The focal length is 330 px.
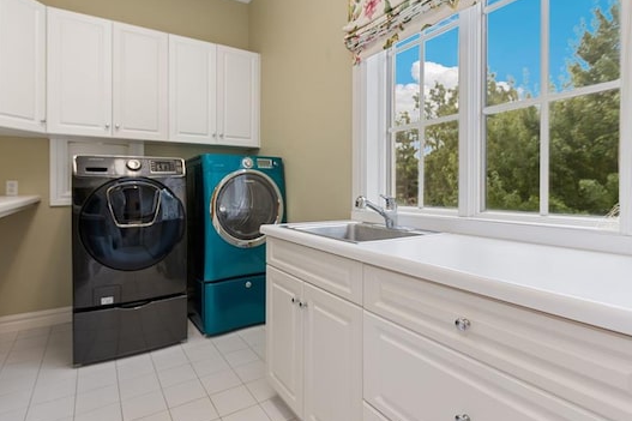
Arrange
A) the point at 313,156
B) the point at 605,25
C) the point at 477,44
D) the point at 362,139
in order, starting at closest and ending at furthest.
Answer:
the point at 605,25 → the point at 477,44 → the point at 362,139 → the point at 313,156

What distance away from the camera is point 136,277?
2.10 metres

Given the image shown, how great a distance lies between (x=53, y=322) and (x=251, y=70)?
2.62 m

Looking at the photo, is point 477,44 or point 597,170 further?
point 477,44

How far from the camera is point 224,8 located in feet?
10.2

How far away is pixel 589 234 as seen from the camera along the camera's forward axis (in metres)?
1.05

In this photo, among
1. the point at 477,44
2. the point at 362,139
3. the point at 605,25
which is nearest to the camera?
the point at 605,25

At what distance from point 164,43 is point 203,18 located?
2.29ft

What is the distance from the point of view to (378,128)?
1.93 meters

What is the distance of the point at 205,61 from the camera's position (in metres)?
2.70

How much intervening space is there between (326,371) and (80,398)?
53.4 inches

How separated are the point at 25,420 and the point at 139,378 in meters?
0.49

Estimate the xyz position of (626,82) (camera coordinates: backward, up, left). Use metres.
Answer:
(-0.97, 0.37, -0.89)

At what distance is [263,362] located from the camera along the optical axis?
208 centimetres

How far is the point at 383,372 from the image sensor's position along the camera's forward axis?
1037 mm

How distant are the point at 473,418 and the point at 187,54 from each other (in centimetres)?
290

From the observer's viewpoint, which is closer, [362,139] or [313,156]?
[362,139]

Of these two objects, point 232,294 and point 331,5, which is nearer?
point 331,5

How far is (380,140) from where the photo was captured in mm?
1934

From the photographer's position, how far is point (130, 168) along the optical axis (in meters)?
2.04

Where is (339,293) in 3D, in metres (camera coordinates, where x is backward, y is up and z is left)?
(-1.21, -0.29, -0.08)

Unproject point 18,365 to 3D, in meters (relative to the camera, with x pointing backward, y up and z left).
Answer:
(-2.01, -0.93, 1.80)

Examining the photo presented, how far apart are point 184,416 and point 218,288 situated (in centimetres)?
91
